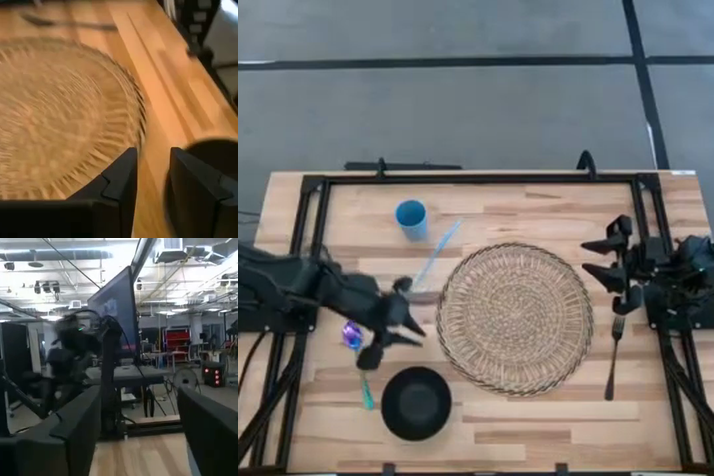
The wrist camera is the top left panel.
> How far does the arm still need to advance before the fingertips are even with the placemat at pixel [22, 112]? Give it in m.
Around 0.219 m
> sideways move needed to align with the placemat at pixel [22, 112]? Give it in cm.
18.7 cm left
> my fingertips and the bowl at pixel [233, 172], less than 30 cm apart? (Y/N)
Y
